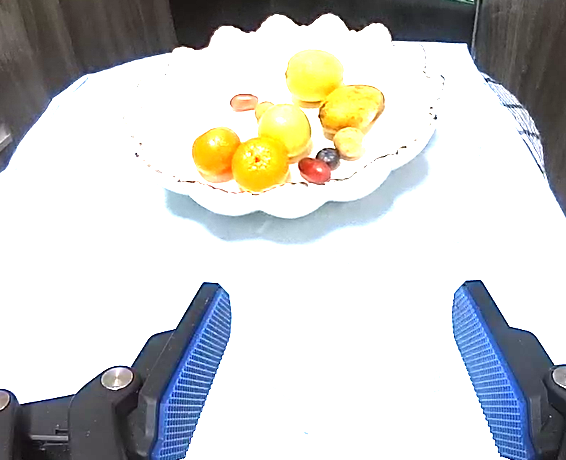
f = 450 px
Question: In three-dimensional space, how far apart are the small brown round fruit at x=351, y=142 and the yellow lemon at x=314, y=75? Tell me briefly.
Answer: About 8.9cm apart.

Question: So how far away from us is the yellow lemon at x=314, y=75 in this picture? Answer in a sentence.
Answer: I'd say 41.3cm.

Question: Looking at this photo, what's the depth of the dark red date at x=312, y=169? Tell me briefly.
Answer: Close to 36.6cm.

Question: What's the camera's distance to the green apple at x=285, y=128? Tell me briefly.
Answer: Looks like 37.0cm.

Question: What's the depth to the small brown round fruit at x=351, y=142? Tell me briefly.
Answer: About 37.2cm from the camera.

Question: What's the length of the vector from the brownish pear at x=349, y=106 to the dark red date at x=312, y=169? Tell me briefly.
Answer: Roughly 7.0cm in a straight line.

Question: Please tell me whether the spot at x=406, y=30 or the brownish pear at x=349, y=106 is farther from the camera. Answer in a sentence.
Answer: That would be the spot at x=406, y=30.

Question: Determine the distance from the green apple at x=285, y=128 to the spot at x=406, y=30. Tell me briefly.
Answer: 35.5cm

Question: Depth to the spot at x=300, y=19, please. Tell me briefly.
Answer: About 67.5cm from the camera.

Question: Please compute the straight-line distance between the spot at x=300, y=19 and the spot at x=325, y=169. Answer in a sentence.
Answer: I'd say 42.7cm.

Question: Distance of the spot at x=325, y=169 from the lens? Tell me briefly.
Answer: 36.4cm.

